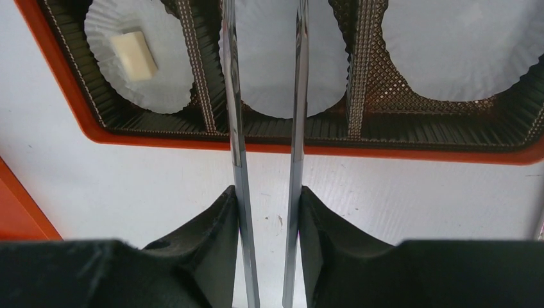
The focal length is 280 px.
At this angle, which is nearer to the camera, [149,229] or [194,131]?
[194,131]

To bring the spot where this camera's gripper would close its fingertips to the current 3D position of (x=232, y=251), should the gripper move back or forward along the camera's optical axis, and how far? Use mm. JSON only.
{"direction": "back", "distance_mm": 36}

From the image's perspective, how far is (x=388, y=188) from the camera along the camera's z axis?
262mm

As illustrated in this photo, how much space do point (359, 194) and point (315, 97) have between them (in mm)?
116

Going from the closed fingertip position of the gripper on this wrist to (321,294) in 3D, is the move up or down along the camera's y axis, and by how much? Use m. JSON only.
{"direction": "down", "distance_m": 0.024}

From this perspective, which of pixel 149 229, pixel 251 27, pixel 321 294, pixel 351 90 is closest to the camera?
pixel 321 294

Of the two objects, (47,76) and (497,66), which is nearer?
(497,66)

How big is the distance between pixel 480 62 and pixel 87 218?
0.490 meters

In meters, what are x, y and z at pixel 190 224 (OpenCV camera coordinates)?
(-0.027, 0.023, 0.093)

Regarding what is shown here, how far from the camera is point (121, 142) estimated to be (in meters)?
0.229

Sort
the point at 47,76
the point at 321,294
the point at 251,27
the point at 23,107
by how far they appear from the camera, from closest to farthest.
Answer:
the point at 321,294 → the point at 251,27 → the point at 47,76 → the point at 23,107

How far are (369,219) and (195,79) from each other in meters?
0.219

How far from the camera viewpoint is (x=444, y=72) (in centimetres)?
18.9

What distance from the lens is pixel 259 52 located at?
0.674ft

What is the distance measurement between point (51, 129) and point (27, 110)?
3.0 centimetres

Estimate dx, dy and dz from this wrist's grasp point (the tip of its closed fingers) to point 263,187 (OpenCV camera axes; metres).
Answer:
(-0.008, 0.015, 0.145)

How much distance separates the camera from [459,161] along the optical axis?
0.553ft

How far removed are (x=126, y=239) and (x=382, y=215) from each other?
362 millimetres

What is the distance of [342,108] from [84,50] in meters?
0.203

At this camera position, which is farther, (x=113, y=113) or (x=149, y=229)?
(x=149, y=229)

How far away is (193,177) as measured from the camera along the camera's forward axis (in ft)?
1.012

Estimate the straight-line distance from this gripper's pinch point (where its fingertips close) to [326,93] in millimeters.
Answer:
97

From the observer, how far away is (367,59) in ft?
0.516

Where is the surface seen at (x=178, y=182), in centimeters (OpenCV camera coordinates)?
(-10.8, 3.0, 31.8)

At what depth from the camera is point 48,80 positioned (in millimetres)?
275

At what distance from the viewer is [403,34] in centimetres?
18.0

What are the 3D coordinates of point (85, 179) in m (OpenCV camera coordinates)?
(-0.239, 0.029, 0.352)
